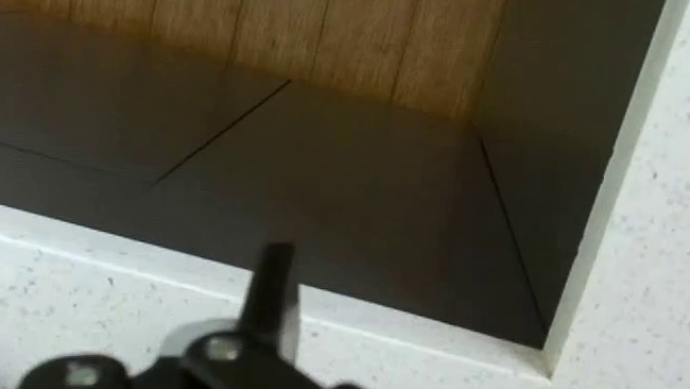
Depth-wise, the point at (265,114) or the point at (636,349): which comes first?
the point at (636,349)
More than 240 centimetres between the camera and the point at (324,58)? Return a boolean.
false
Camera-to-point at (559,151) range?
approx. 56.6 centimetres
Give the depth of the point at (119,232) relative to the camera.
approx. 47.4 centimetres
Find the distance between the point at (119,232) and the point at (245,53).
approx. 85.6 centimetres
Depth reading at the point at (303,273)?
approx. 47.6 centimetres
